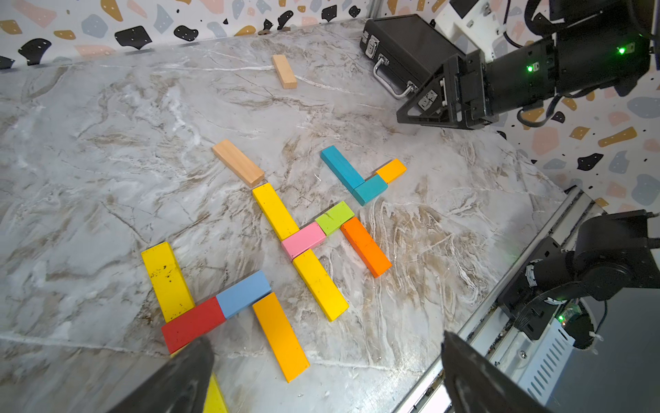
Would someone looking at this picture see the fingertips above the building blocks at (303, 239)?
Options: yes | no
no
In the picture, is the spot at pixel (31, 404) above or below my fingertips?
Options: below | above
below
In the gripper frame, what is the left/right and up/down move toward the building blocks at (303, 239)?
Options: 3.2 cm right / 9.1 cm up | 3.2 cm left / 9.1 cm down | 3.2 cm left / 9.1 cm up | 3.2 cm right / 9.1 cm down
3.2 cm left / 9.1 cm down
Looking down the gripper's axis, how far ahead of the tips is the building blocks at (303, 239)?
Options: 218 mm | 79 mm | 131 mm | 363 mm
218 mm
